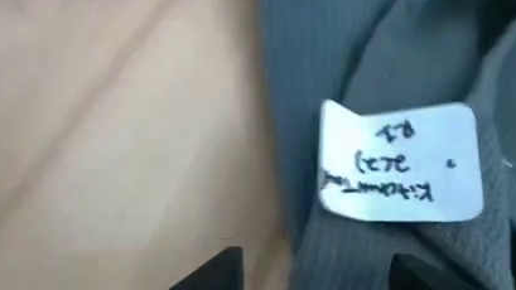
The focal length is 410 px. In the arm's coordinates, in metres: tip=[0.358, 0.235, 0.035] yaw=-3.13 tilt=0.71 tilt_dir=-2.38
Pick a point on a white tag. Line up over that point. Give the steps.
White tag: pixel (400, 162)
Where the gripper would land: (246, 258)
Gap right in the picture: about 0.044 m
Gap up in the picture: about 0.034 m
Picture right, in the arm's axes = (cos(yaw), sin(yaw)) = (cos(-3.13), sin(-3.13)) = (-1.000, -0.012)
Picture up, in the arm's axes = (-sin(yaw), cos(yaw)) = (0.012, -1.000)
Move = gap right * picture right + gap up * picture up = 0.044 * (-1.000, -0.012) + 0.034 * (0.012, -1.000) = (-0.044, -0.035) m
New position = tip + move = (0.358, 0.235) + (-0.044, -0.035) = (0.314, 0.200) m
Distance to move = sqrt((-0.044)^2 + (-0.035)^2) = 0.056 m
Lined up before moving (within 0.02 m)? 0.056 >= 0.02, so no
